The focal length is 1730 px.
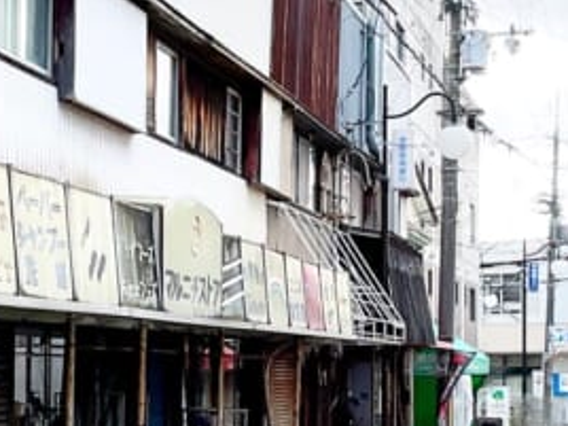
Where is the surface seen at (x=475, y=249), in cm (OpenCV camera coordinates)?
(616, 115, 5602)

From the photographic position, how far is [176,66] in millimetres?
20927

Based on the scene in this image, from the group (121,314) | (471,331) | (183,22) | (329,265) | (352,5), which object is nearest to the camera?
(121,314)

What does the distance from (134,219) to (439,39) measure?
116 ft

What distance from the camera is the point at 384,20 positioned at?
116 ft

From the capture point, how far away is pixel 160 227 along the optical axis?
15.8 m

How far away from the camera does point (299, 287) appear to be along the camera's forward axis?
21776 millimetres

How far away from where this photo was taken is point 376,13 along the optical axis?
117ft

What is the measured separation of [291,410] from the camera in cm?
2799

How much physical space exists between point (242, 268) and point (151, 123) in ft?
7.02

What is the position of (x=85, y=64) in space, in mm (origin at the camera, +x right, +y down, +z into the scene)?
(-1910, -1430, 16591)

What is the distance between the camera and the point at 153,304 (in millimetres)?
15237

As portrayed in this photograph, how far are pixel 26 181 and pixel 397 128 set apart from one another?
83.3ft

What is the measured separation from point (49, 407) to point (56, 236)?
4169 millimetres

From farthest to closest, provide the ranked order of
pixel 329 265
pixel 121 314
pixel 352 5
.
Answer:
1. pixel 352 5
2. pixel 329 265
3. pixel 121 314

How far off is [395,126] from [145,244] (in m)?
22.6

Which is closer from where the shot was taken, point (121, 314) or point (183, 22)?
point (121, 314)

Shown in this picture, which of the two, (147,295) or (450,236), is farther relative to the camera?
(450,236)

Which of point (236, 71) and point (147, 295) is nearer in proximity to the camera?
point (147, 295)

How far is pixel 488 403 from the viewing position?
63127 millimetres

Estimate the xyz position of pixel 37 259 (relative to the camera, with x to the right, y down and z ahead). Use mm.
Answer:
(-1801, 340, 12569)

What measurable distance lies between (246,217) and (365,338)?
144 inches

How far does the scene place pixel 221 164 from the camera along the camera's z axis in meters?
22.8
